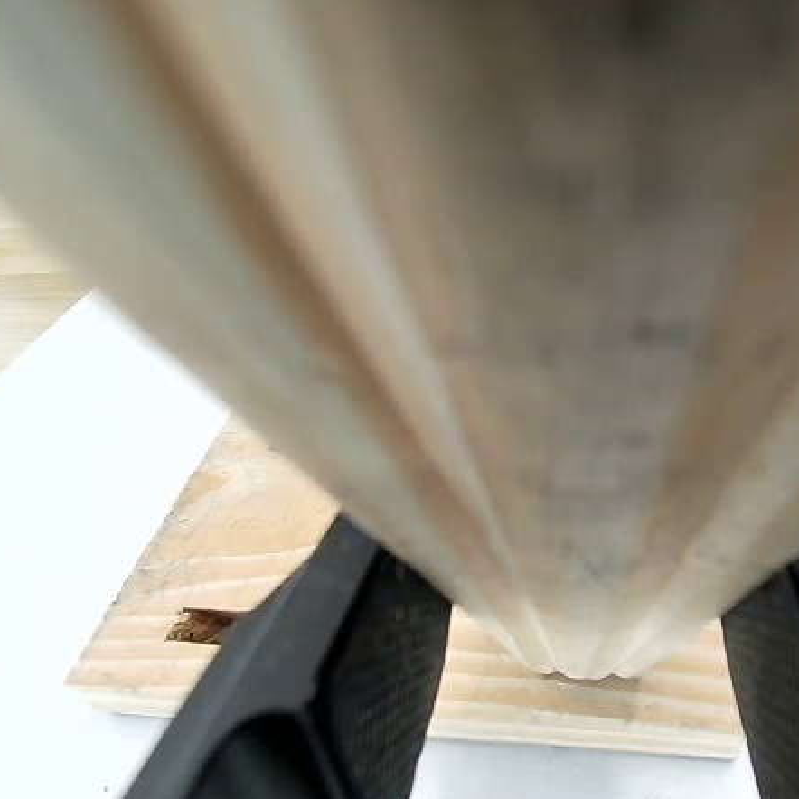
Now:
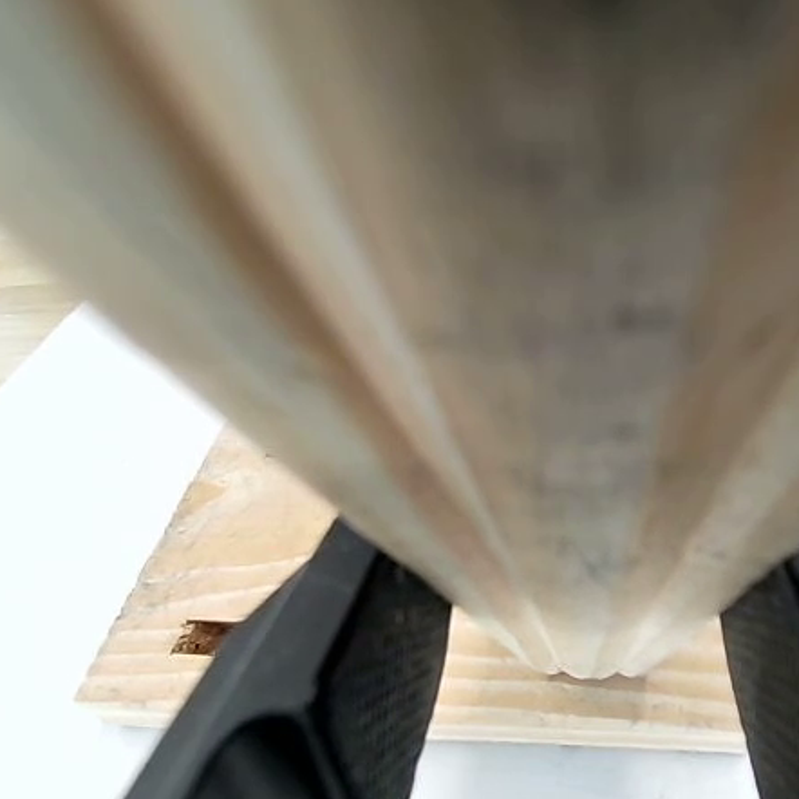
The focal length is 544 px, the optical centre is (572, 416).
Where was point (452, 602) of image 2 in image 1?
on the gripper
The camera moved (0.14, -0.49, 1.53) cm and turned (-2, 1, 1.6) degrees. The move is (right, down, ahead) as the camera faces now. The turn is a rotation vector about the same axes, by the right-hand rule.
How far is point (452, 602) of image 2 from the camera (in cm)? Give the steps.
In image 1: it moves with the camera, so can't triangulate
Depth by eye ~ 8.1 cm
